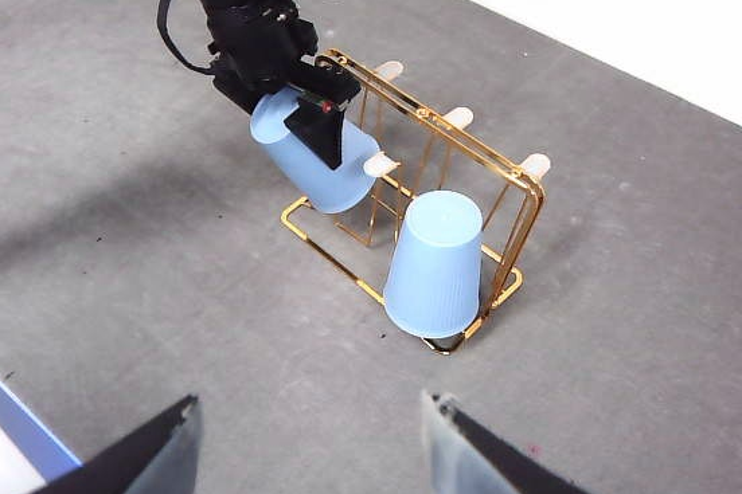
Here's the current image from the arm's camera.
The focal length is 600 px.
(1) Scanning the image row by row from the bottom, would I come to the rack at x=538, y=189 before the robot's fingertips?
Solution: No.
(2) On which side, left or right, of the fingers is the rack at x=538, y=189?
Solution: From what I can see, right.
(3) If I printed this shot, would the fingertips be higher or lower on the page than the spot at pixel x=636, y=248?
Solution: In the shot, the fingertips appear lower than the spot at pixel x=636, y=248.
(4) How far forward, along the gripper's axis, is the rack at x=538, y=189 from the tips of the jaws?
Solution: Looks like 29.4 cm.
